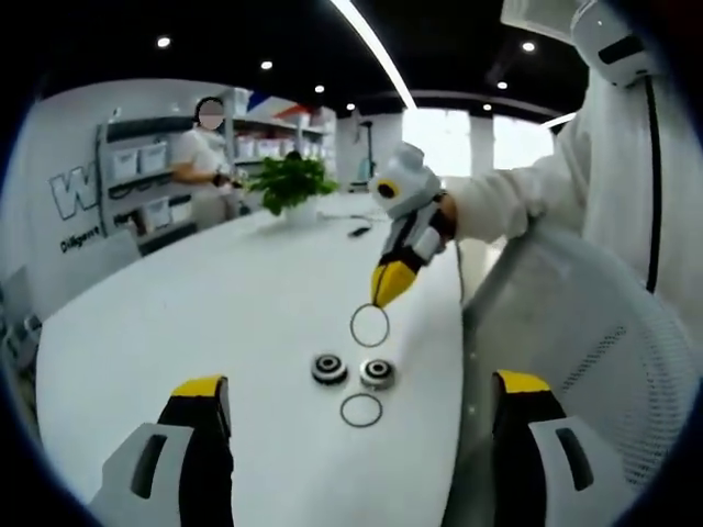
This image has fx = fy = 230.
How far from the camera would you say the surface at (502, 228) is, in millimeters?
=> Its depth is about 281 millimeters.
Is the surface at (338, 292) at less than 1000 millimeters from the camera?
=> Yep
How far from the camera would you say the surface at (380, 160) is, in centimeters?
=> The camera is 498.0 centimeters from the surface at (380, 160).
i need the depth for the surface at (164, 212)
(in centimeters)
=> 164.1 centimeters or so.
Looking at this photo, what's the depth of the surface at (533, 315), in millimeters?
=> Estimated at 228 millimeters.
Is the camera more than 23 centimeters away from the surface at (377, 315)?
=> Yep
